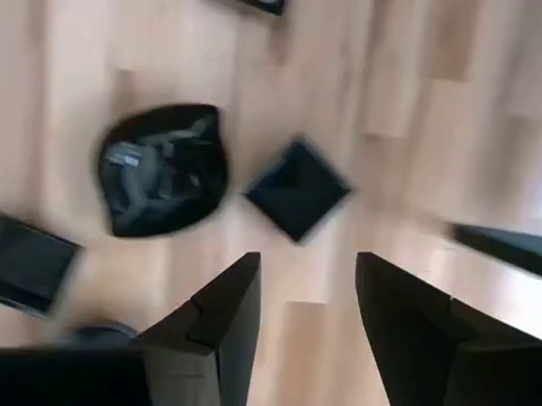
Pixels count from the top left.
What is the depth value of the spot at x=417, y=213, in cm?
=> 30 centimetres.
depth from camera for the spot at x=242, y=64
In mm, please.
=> 264 millimetres.
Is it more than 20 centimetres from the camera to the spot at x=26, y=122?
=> Yes.
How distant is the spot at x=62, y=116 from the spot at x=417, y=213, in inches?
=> 11 inches.
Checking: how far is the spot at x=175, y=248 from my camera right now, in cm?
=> 28 centimetres.
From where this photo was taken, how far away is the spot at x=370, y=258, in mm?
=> 99 millimetres.
